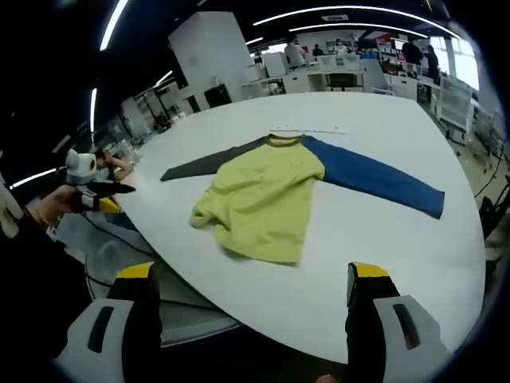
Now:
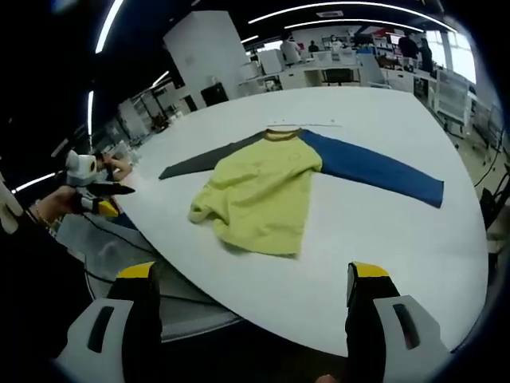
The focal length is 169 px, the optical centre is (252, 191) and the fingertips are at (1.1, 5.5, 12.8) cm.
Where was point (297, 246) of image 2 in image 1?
[298, 254]
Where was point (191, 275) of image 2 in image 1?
[191, 279]
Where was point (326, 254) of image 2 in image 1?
[326, 262]
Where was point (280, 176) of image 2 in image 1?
[283, 183]
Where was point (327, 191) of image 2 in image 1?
[330, 199]
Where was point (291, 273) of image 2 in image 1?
[291, 280]
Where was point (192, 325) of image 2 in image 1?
[192, 331]
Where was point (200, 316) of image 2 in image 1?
[200, 321]
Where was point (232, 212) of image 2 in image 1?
[234, 219]
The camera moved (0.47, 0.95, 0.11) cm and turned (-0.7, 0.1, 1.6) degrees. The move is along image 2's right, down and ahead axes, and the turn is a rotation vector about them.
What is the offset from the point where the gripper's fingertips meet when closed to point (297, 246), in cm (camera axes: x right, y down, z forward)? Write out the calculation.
Same point in image 1: (298, 254)
Lens distortion: small
Without the rotation = (298, 254) rotated by (0.7, -0.1, -1.6) degrees = (299, 250)
Disparity in y = 250 - 246 = 4 px, too small to triangulate
Depth by eye: about 25.3 cm
Right of the camera: about 7.3 cm
Down from the camera: about 8.8 cm
From the fingertips = (right, down, depth) - fingertips = (7.3, 8.8, 25.3) - (1.1, 5.5, 12.8) = (6.2, 3.3, 12.5) cm
If I closed now, would that point be between the fingertips? no
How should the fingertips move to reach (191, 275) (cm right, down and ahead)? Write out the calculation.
Same point in image 1: (191, 279)
Lens distortion: too large to triangulate
Depth by eye: about 27.9 cm
Right of the camera: about -11.6 cm
Down from the camera: about 16.0 cm
From the fingertips = (right, down, depth) - fingertips = (-11.6, 16.0, 27.9) - (1.1, 5.5, 12.8) = (-12.7, 10.5, 15.1) cm
If I closed now, would that point be between the fingertips? no
